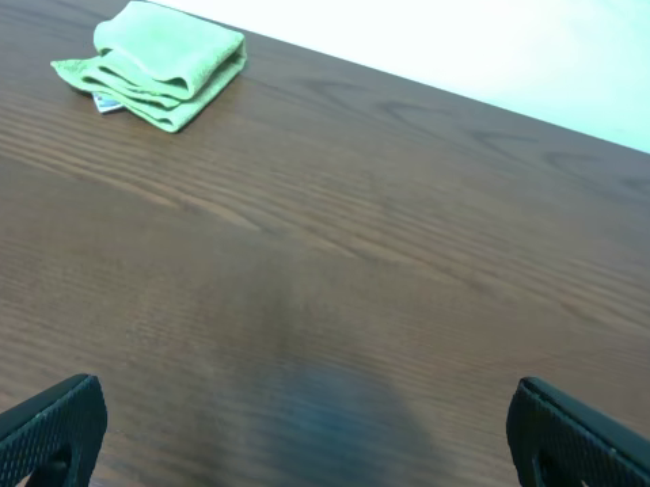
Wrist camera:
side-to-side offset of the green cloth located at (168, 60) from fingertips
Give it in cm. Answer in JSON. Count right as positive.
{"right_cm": -11.9}
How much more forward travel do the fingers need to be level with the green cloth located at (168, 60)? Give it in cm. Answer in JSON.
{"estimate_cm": 35.0}
